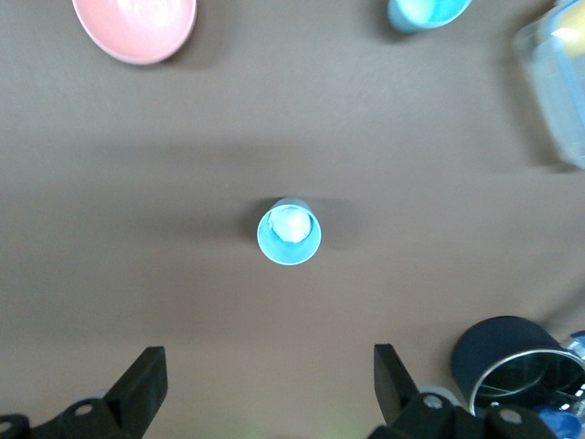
Measured across, the brighter blue cup at (289, 229) comes to 3.3 in.
